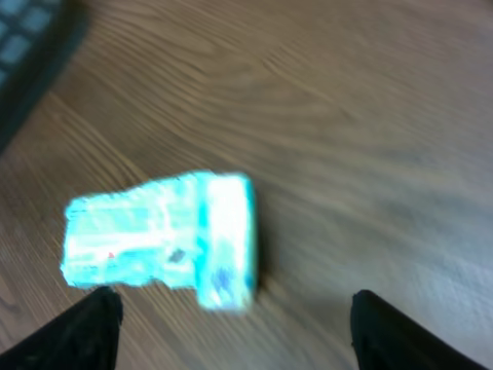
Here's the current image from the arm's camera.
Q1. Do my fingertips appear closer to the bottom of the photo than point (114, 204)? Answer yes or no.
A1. yes

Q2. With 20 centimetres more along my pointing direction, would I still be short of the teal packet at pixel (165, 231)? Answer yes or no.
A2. no

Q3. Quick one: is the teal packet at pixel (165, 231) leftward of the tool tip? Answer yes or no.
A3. yes

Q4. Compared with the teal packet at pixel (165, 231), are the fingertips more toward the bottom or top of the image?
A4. bottom

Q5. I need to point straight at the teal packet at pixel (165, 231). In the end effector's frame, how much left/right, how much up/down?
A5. 5.3 centimetres left, then 5.2 centimetres down

